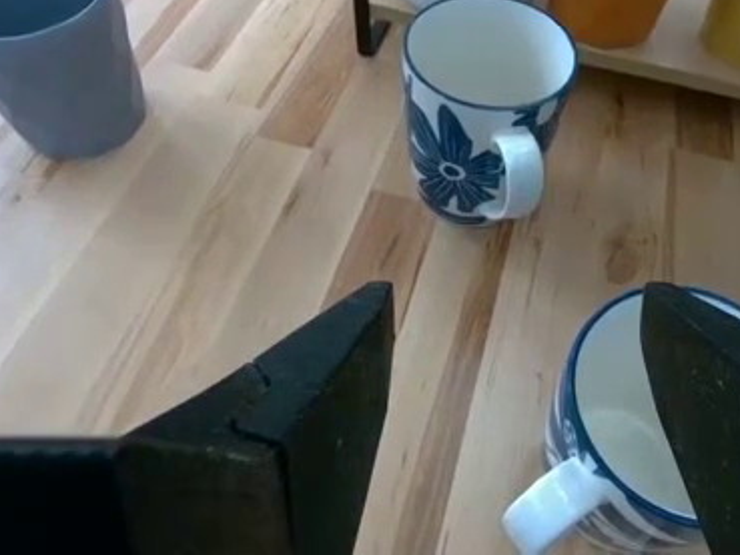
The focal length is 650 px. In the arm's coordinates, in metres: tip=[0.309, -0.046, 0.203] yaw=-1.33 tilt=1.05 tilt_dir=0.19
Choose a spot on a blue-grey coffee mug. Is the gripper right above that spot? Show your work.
Blue-grey coffee mug: pixel (15, 5)
Where the gripper would land: below the picture
Offset right in the picture ≈ -0.253 m
Offset up in the picture ≈ 0.260 m
Picture right, in the arm's axes = (cos(yaw), sin(yaw)) = (cos(-1.33), sin(-1.33)) = (0.238, -0.971)
Picture up, in the arm's axes = (-sin(yaw), cos(yaw)) = (0.971, 0.238)
Move = offset right · picture right + offset up · picture up = -0.253 · (0.238, -0.971) + 0.260 · (0.971, 0.238) = (0.192, 0.308) m
Goal = tip + move = (0.309, -0.046) + (0.192, 0.308) = (0.501, 0.262) m
Length of the move = √(0.192² + 0.308²) = 0.363 m
Lined up (within 0.02 m)? 0.363 ≥ 0.02, so no
